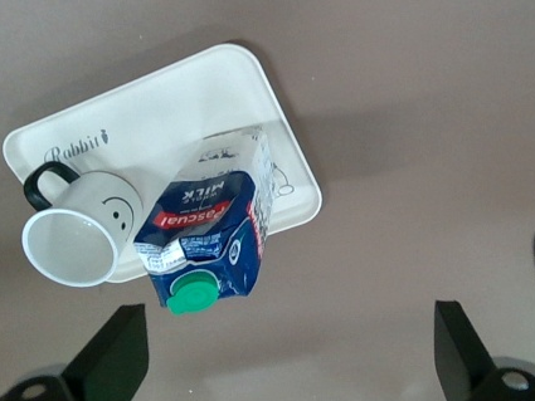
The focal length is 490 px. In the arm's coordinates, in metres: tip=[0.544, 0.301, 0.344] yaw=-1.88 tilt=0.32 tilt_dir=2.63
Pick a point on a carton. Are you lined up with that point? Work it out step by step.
Carton: at (205, 235)
Going straight down, the gripper lands at: (330, 47)
Offset right in the image ≈ -0.076 m
Offset up in the image ≈ -0.077 m
Image right, in the arm's axes = (cos(yaw), sin(yaw)) = (cos(-1.88), sin(-1.88)) = (-0.304, -0.953)
Image up, in the arm's axes = (-sin(yaw), cos(yaw)) = (0.953, -0.304)
Move = offset right * image right + offset up * image up = -0.076 * (-0.304, -0.953) + (-0.077) * (0.953, -0.304) = (-0.050, 0.096) m
New position = tip + move = (0.544, 0.301) + (-0.050, 0.096) = (0.494, 0.397) m
Length of the move = sqrt((-0.050)^2 + 0.096^2) = 0.108 m
Lined up (within 0.02 m)? 0.108 >= 0.02, so no
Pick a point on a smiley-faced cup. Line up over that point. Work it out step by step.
Smiley-faced cup: at (74, 238)
Going straight down, the gripper lands at: (330, 47)
Offset right in the image ≈ -0.277 m
Offset up in the image ≈ -0.198 m
Image right, in the arm's axes = (cos(yaw), sin(yaw)) = (cos(-1.88), sin(-1.88)) = (-0.304, -0.953)
Image up, in the arm's axes = (-sin(yaw), cos(yaw)) = (0.953, -0.304)
Move = offset right * image right + offset up * image up = -0.277 * (-0.304, -0.953) + (-0.198) * (0.953, -0.304) = (-0.104, 0.324) m
New position = tip + move = (0.544, 0.301) + (-0.104, 0.324) = (0.440, 0.625) m
Length of the move = sqrt((-0.104)^2 + 0.324^2) = 0.340 m
Lined up before the move (within 0.02 m)? 0.340 >= 0.02, so no
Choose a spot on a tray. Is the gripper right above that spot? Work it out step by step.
Tray: at (155, 118)
Going straight down, the gripper lands at: (330, 47)
Offset right in the image ≈ -0.183 m
Offset up in the image ≈ -0.074 m
Image right, in the arm's axes = (cos(yaw), sin(yaw)) = (cos(-1.88), sin(-1.88)) = (-0.304, -0.953)
Image up, in the arm's axes = (-sin(yaw), cos(yaw)) = (0.953, -0.304)
Move = offset right * image right + offset up * image up = -0.183 * (-0.304, -0.953) + (-0.074) * (0.953, -0.304) = (-0.015, 0.197) m
New position = tip + move = (0.544, 0.301) + (-0.015, 0.197) = (0.529, 0.498) m
Length of the move = sqrt((-0.015)^2 + 0.197^2) = 0.198 m
Lined up (within 0.02 m)? 0.198 >= 0.02, so no
